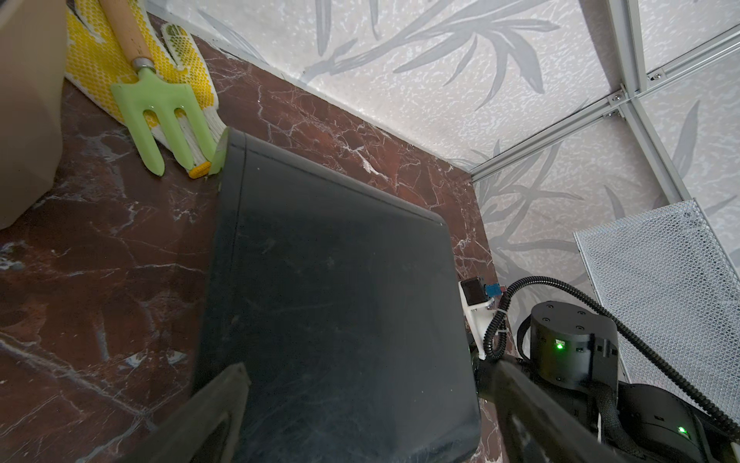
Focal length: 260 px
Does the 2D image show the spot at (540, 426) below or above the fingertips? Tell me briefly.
In the 2D image, the spot at (540, 426) is below the fingertips.

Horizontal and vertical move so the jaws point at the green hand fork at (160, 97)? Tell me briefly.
That's 21.7 centimeters left and 8.2 centimeters up.

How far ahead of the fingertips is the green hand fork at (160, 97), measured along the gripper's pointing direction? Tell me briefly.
That'd be 23.8 centimeters.

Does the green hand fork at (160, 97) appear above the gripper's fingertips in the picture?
Yes.

